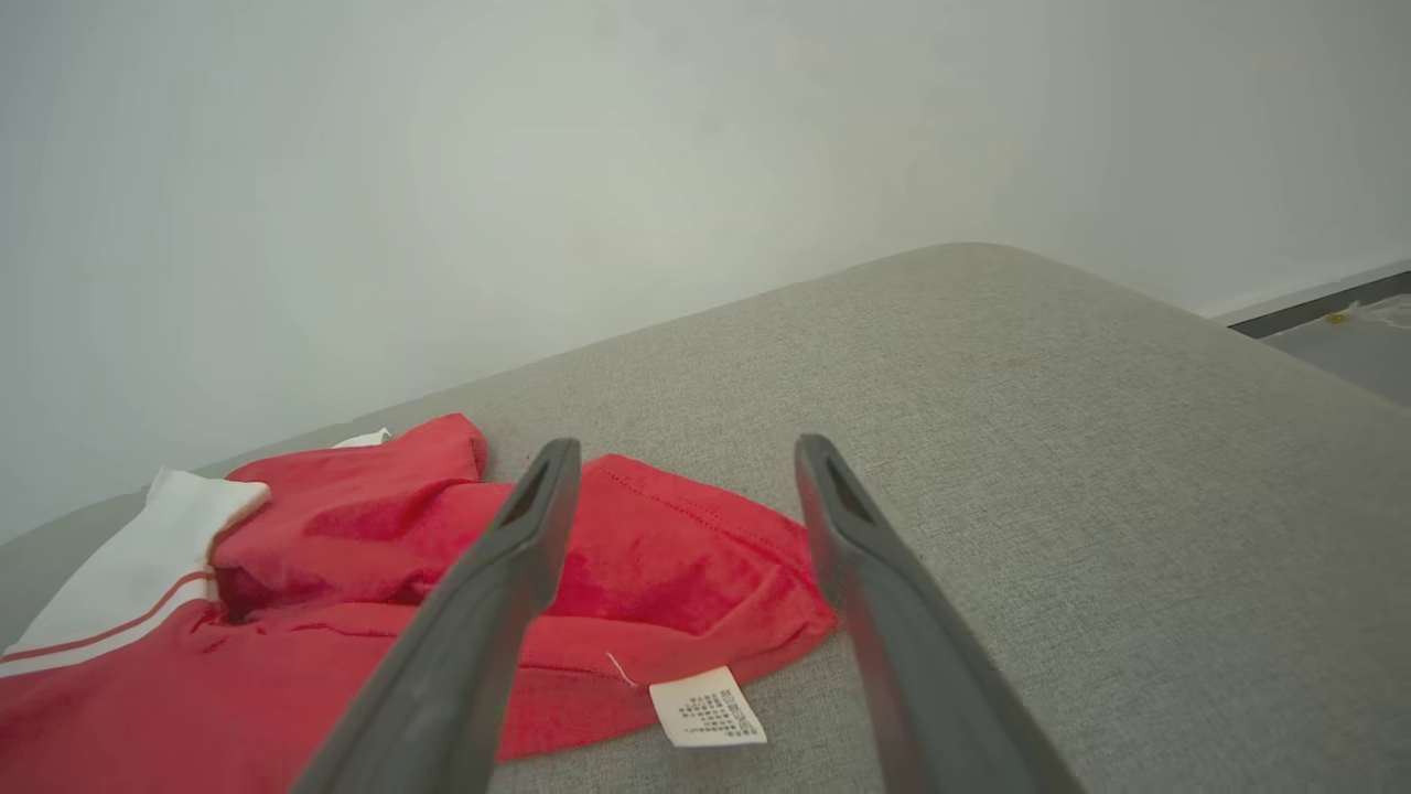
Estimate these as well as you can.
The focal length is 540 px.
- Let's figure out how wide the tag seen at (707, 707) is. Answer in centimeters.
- Best guess: 2.8 cm.
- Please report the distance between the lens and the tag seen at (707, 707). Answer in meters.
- 0.172 m or so.
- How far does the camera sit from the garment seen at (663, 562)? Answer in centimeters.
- Around 20.7 cm.
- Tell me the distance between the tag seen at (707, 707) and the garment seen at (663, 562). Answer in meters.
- Estimated: 0.055 m.
